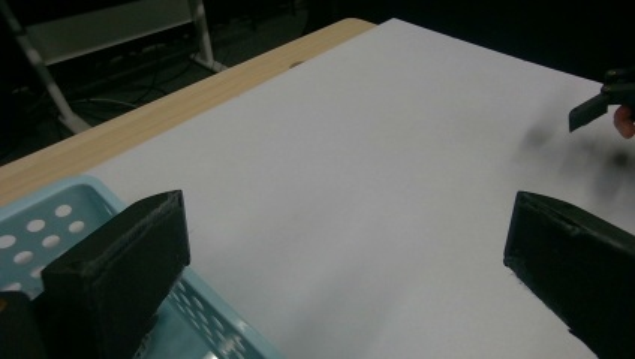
Q1. what is distance of the point at 267,293 to the camera
Answer in a sentence.
A1. From where the picture was taken, the point at 267,293 is about 241 mm away.

Q2. What depth would a depth sensor at the camera report for the point at 174,39? Tell me briefly.
A2. The depth at the point at 174,39 is 1988 mm.

Q3. Please report the distance between the lens and the point at 399,271. Answer in a sentence.
A3. From the viewpoint of this photo, the point at 399,271 is 260 mm away.

Q4. From the camera, how far is the point at 77,105? Tell me briefly.
A4. The point at 77,105 is at a depth of 1529 mm.

